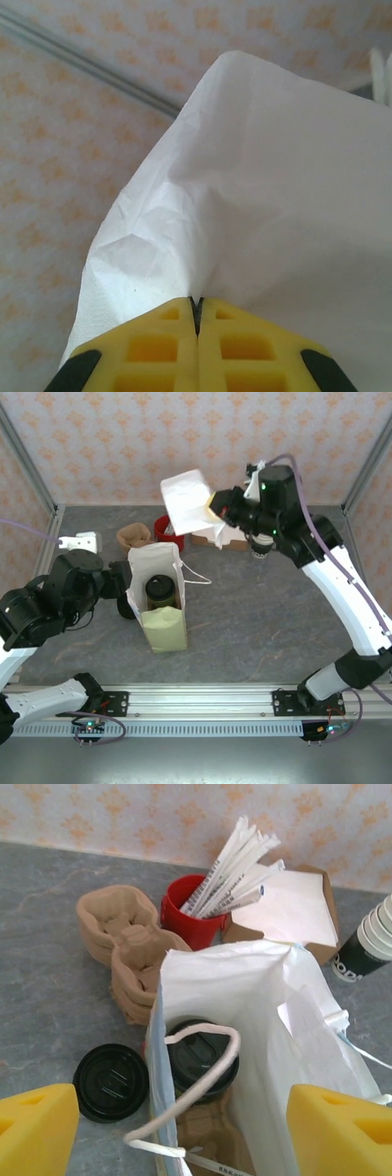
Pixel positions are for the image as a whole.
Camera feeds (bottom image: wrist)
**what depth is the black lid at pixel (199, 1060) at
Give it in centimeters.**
34.3 centimeters

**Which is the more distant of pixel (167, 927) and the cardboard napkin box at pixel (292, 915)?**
The cardboard napkin box at pixel (292, 915)

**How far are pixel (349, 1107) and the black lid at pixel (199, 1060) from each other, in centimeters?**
27.4 centimeters

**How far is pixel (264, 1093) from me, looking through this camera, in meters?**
0.343 meters

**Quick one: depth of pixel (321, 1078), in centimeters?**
26.3 centimeters

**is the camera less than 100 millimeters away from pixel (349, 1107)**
Yes

